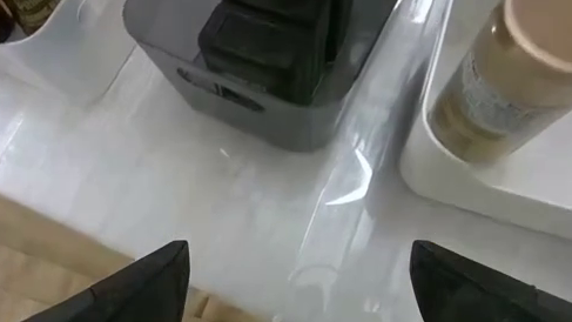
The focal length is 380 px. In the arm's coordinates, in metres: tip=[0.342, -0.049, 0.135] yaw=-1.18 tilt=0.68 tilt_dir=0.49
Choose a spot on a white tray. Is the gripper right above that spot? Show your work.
White tray: pixel (563, 188)
Spot straight below the gripper: (303, 294)
Gap right in the image ≈ 0.173 m
Gap up in the image ≈ 0.065 m
Image right, in the arm's axes = (cos(yaw), sin(yaw)) = (cos(-1.18), sin(-1.18)) = (0.381, -0.925)
Image up, in the arm's axes = (-sin(yaw), cos(yaw)) = (0.925, 0.381)
Move = gap right · image right + gap up · image up = 0.173 · (0.381, -0.925) + 0.065 · (0.925, 0.381) = (0.126, -0.135) m
New position = tip + move = (0.342, -0.049) + (0.126, -0.135) = (0.468, -0.184) m
Length of the move = √(0.126² + (-0.135)²) = 0.185 m
Lined up (within 0.02 m)? 0.185 ≥ 0.02, so no
